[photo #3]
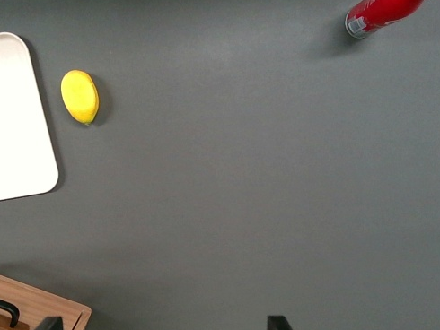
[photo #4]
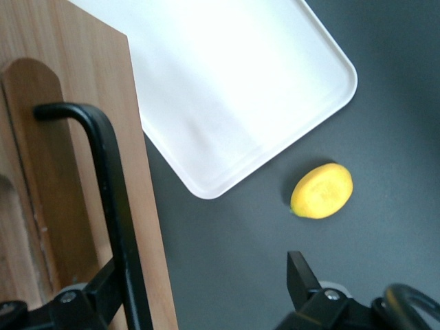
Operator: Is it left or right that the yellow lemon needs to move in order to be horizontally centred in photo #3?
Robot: right
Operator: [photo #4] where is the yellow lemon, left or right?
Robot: right
